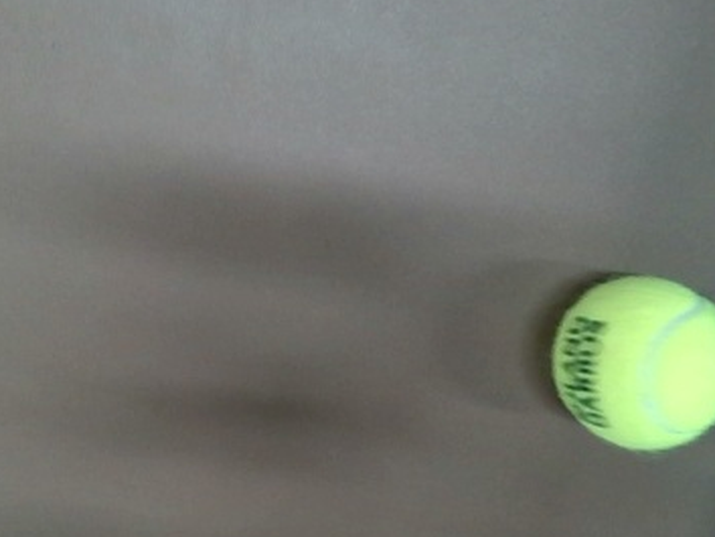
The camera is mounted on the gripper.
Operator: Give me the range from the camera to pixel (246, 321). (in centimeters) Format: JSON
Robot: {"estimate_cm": 33.6}
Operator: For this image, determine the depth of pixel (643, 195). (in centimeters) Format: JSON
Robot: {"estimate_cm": 34.0}
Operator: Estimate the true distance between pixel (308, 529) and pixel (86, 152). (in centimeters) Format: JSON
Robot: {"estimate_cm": 19.6}
